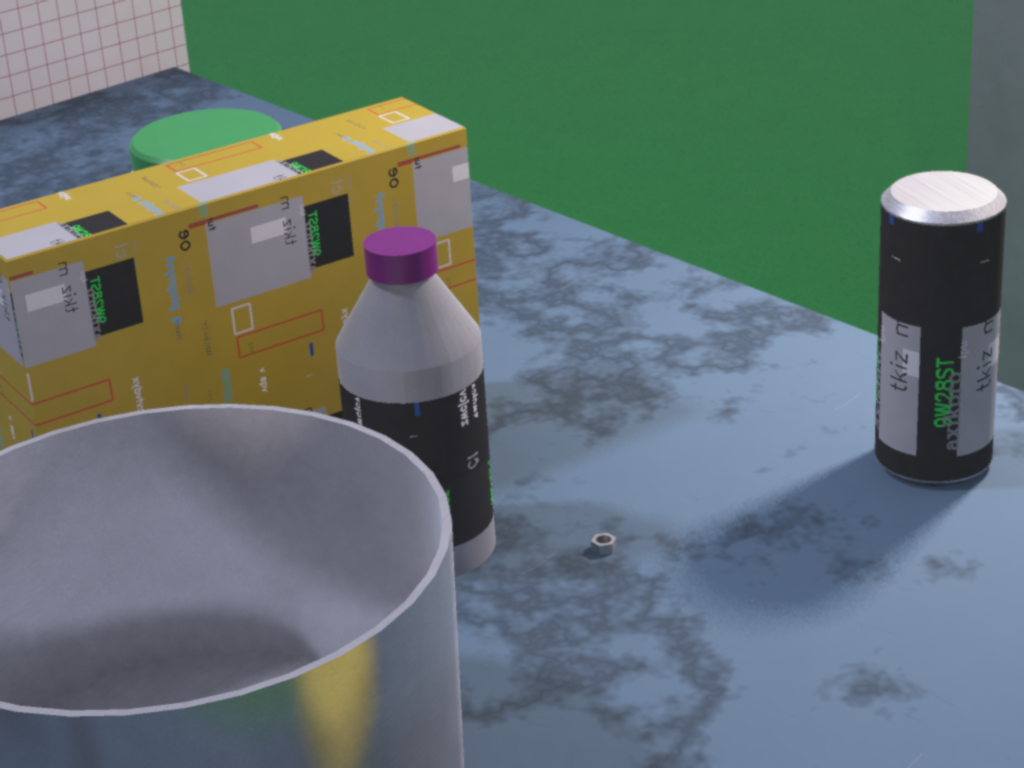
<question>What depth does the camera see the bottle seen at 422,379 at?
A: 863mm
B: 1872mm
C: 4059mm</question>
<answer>A: 863mm</answer>
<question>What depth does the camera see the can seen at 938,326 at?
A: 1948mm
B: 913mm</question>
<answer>B: 913mm</answer>
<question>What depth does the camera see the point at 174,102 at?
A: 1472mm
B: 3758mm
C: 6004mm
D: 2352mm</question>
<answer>A: 1472mm</answer>
